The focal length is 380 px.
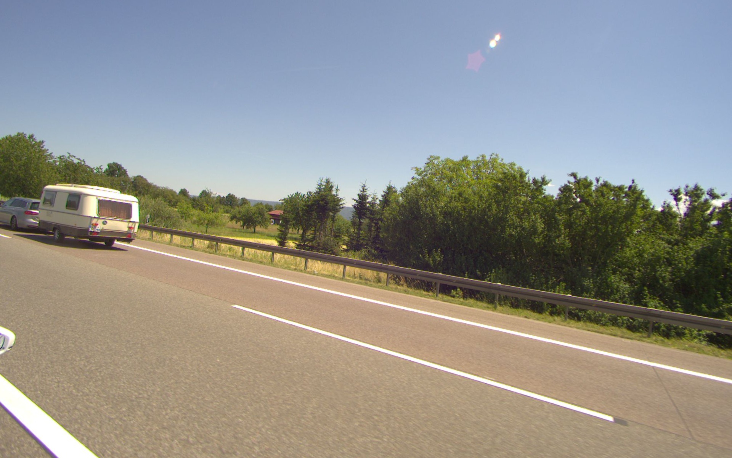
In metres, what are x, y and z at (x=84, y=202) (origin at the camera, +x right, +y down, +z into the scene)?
(-9.73, -1.20, 12.92)

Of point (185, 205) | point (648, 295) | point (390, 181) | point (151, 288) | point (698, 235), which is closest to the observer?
point (151, 288)

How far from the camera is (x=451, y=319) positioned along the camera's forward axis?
9.32 m

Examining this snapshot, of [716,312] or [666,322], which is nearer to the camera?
[666,322]

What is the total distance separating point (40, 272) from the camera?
25.9 feet

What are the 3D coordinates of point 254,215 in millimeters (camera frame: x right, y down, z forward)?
(-20037, -4014, 66787)

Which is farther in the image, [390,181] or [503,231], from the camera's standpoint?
[390,181]

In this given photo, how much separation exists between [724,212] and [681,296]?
2988 mm

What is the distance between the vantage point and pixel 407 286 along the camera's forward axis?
15.5 meters

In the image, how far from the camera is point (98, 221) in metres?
12.3

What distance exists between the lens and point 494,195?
54.1 ft

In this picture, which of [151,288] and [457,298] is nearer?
[151,288]

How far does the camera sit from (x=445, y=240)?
16.5m

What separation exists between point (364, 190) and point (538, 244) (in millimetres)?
27532

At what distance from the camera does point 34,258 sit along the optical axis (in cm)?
960

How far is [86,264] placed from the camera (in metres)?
9.88

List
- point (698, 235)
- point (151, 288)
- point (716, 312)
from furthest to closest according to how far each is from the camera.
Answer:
point (698, 235), point (716, 312), point (151, 288)

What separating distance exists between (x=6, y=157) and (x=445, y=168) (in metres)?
50.9

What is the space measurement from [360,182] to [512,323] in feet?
103

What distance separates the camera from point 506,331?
8739mm

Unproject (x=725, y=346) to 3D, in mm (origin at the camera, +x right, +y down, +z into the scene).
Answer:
(10875, 3141, 11422)

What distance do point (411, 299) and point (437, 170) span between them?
28323 mm

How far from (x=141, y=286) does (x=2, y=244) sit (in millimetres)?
7475
